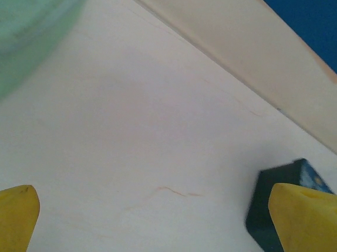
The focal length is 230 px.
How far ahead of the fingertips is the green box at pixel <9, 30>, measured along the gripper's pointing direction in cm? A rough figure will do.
9 centimeters or so.
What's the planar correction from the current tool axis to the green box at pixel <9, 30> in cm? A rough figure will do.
9 centimeters left and 5 centimeters up should do it.
